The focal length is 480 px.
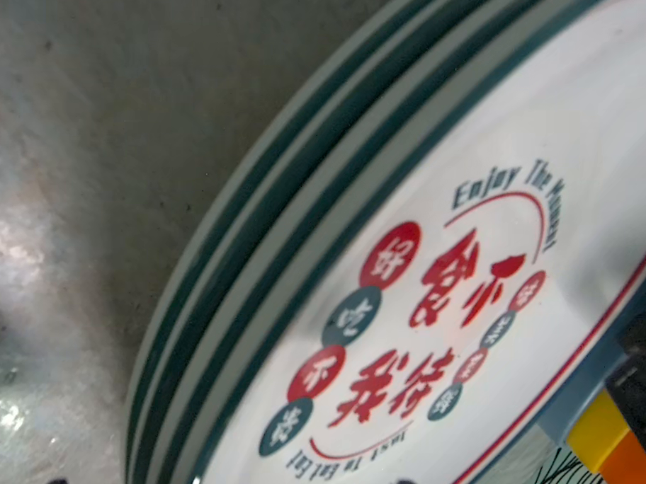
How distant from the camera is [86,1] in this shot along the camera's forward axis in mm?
66

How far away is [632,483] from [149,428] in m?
0.291

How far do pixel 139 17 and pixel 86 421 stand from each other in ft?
0.301

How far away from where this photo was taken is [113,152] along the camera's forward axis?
81 millimetres

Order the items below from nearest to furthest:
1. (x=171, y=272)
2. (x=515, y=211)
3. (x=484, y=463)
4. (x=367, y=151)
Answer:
1. (x=367, y=151)
2. (x=171, y=272)
3. (x=515, y=211)
4. (x=484, y=463)

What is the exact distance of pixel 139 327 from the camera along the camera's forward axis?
0.108 metres

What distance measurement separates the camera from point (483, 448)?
225 millimetres

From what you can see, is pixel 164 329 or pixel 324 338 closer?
pixel 164 329

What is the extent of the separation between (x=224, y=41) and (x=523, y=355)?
180mm

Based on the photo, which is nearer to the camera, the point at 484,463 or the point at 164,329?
the point at 164,329

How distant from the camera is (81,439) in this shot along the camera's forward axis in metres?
0.115

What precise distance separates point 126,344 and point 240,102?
59 mm

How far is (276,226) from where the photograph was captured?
69 mm

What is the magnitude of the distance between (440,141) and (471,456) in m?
0.189

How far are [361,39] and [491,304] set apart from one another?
11.7 centimetres

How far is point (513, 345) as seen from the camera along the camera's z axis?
0.680ft

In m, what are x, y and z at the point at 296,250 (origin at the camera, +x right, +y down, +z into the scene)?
(-0.004, 0.001, 0.068)

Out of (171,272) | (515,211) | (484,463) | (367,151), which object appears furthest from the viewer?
(484,463)

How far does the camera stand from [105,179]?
83 mm

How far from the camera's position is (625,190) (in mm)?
170

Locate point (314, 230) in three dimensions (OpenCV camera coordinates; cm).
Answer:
(-0.2, -0.1, 6.7)

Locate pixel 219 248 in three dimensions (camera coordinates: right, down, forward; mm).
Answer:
(-17, 1, 73)

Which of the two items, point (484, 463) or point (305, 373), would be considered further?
point (484, 463)
